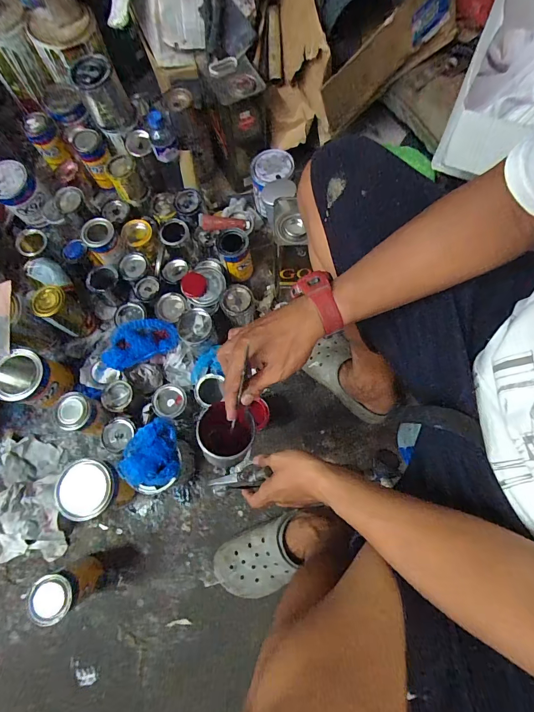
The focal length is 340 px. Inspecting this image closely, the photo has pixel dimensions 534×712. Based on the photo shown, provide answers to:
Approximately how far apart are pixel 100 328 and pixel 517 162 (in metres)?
0.83

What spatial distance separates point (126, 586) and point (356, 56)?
1.12 meters

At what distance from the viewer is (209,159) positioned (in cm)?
87.3

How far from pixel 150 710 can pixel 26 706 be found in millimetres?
237

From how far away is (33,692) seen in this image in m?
0.65

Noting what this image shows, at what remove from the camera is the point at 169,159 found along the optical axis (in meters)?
0.81

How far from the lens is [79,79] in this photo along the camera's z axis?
72.9 centimetres

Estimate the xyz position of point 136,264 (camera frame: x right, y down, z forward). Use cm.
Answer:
(-32.0, -22.3, 83.5)

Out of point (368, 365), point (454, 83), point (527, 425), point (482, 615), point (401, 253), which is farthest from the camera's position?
point (454, 83)

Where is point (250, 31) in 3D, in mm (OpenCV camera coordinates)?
(-36, -697, 735)

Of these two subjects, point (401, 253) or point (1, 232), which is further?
point (1, 232)

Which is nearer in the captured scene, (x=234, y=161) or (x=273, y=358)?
(x=273, y=358)

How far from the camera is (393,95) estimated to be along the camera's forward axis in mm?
774

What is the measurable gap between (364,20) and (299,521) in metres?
0.93

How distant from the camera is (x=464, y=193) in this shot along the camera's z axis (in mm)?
338

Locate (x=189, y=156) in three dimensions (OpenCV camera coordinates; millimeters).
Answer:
(-186, -482, 824)

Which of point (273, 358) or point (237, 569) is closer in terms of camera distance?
point (273, 358)

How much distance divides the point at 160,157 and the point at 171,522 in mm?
823

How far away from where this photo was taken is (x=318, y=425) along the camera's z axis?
0.77 m

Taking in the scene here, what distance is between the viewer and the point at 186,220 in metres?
0.83

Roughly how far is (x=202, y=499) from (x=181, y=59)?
38.35 inches

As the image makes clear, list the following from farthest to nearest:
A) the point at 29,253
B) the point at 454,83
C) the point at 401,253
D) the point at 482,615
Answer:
the point at 29,253 → the point at 454,83 → the point at 401,253 → the point at 482,615

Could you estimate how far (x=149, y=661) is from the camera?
2.155ft
